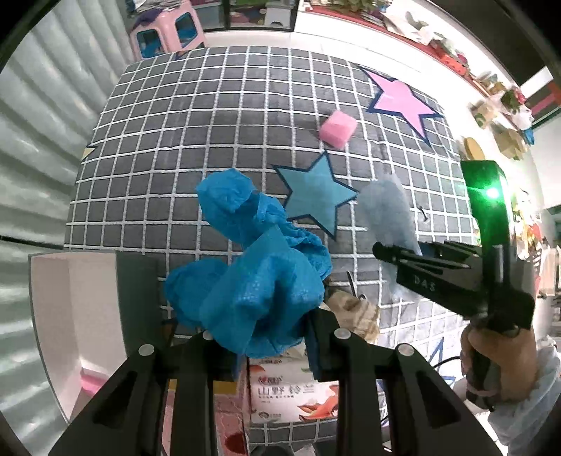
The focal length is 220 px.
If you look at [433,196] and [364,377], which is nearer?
[364,377]

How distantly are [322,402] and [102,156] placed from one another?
1.623 feet

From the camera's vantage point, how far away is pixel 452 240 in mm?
304

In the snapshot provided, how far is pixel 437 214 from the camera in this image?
0.308 metres

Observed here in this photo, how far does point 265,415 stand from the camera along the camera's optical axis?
18.8 centimetres

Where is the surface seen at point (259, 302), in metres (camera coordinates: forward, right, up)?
(0.072, -0.005, -0.022)

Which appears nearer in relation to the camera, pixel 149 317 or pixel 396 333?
pixel 149 317

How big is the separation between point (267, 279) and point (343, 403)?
0.050m

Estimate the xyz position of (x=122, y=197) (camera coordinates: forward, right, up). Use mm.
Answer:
(264, -233, 64)

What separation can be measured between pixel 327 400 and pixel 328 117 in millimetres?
406

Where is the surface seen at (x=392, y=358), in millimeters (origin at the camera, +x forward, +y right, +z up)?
(65, 45, -46)

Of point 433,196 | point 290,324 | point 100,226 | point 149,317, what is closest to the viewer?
point 290,324

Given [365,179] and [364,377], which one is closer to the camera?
[364,377]

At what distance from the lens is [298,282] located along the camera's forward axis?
0.262ft

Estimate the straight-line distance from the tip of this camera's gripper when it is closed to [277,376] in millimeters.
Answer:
128

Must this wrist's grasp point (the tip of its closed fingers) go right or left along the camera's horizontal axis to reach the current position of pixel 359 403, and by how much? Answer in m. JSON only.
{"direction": "right", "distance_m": 0.024}

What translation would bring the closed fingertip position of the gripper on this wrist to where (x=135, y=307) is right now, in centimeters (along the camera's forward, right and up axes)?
(5.6, -14.9, -3.7)

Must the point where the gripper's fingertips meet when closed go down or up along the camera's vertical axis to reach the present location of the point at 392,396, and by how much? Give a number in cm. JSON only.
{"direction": "down", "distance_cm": 2.0}

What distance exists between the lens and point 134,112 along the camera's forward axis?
28.0cm

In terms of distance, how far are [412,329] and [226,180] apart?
35.1 centimetres

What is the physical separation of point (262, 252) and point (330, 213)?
230 millimetres

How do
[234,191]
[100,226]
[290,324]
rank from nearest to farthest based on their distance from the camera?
1. [290,324]
2. [234,191]
3. [100,226]

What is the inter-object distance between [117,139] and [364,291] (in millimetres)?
469

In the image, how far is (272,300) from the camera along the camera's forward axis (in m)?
0.080

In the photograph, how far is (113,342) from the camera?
150 millimetres

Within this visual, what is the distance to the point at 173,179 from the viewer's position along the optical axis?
27.5 centimetres

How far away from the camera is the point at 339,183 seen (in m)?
0.297
